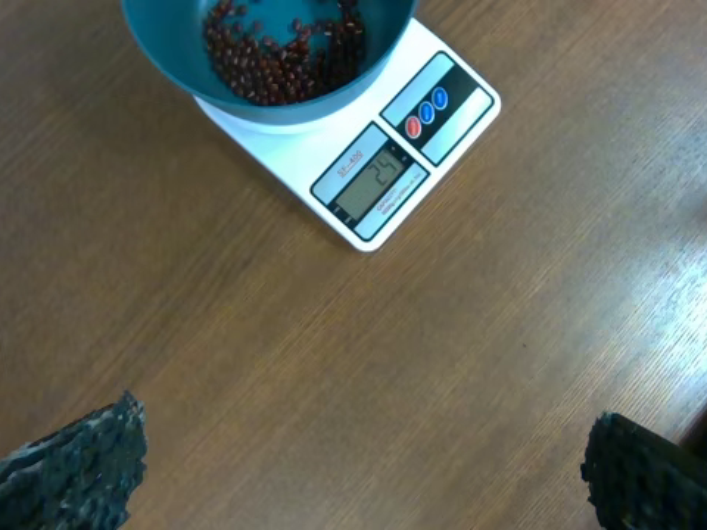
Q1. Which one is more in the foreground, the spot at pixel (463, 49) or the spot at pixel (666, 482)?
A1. The spot at pixel (666, 482)

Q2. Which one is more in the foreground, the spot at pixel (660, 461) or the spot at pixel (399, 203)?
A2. The spot at pixel (660, 461)

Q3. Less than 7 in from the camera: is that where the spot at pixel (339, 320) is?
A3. No

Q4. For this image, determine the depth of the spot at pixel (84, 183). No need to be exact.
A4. 14 in

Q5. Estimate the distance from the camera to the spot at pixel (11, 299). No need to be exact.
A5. 14 in

